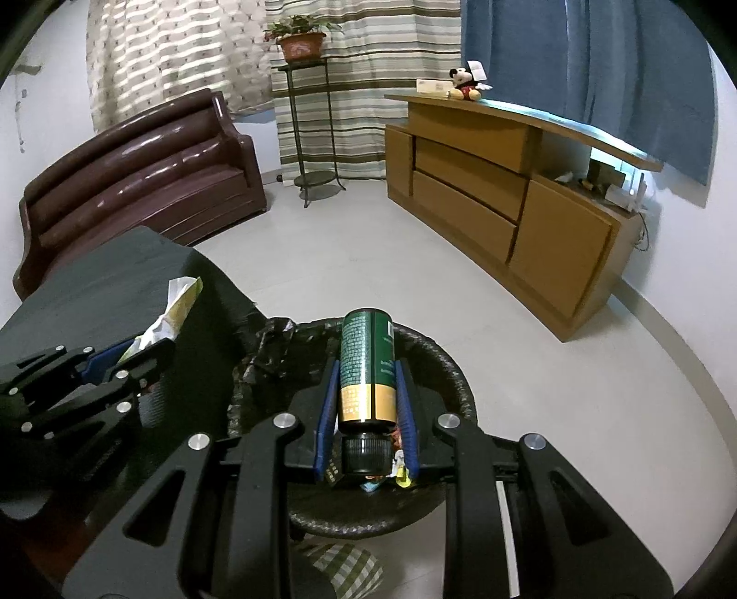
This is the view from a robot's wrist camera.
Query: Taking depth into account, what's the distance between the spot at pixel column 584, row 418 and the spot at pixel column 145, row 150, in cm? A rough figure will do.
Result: 266 cm
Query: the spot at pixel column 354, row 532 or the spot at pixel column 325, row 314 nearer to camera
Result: the spot at pixel column 354, row 532
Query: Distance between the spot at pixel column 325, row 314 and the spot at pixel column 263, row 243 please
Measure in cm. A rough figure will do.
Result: 67 cm
